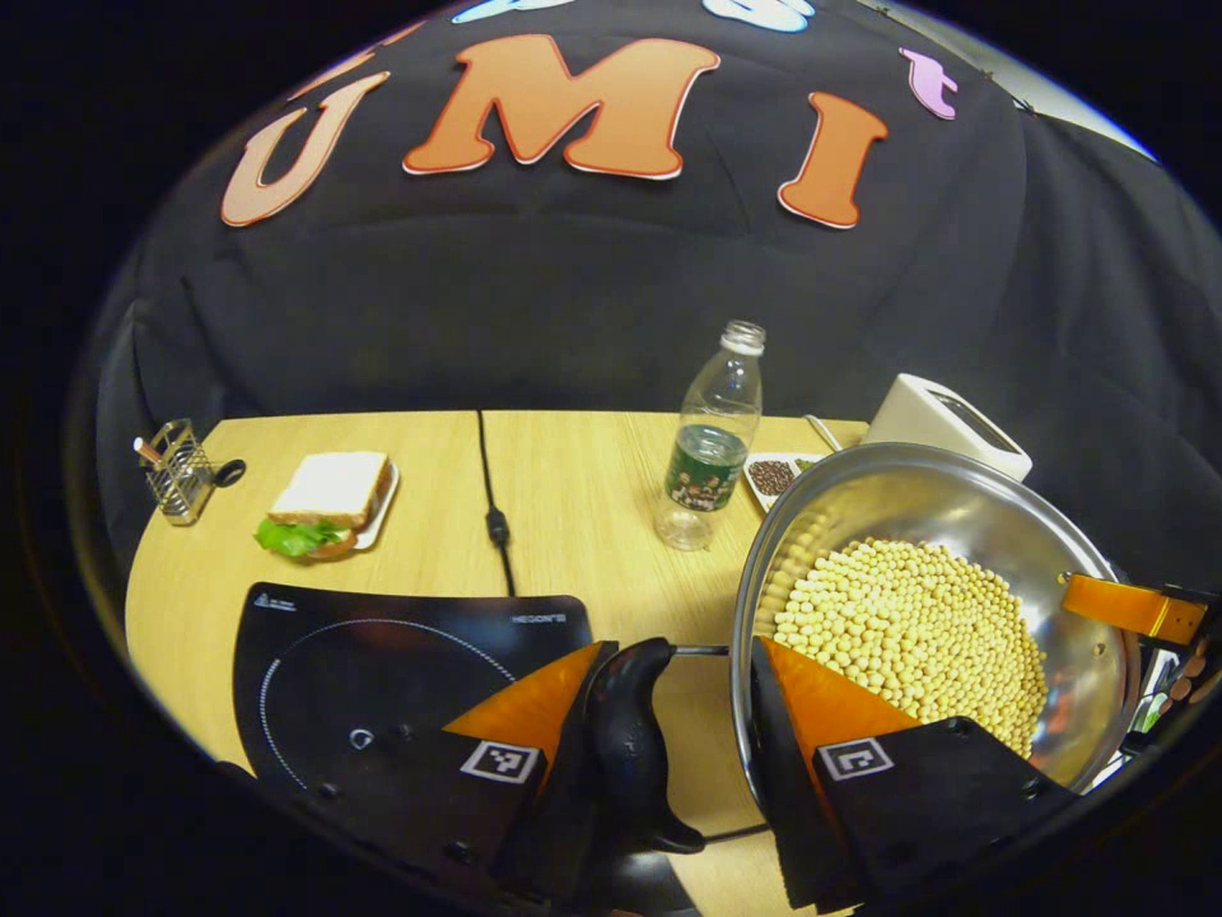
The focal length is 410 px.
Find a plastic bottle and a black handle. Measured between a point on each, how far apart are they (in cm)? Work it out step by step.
Plastic bottle: pixel (721, 412), depth: about 28.1 cm
Black handle: pixel (625, 734), depth: about 8.2 cm
Offset across the image: about 12.8 cm
Depth offset = 28.1 - 8.2 = 19.9 cm
Distance = sqrt(offset across the image^2 + depth offset^2) = sqrt(12.8^2 + 19.9^2) = 23.7 cm
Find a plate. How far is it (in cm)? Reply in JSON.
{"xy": [371, 530], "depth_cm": 28.2}
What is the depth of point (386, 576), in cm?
26.2
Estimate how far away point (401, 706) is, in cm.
14.4
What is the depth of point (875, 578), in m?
0.192
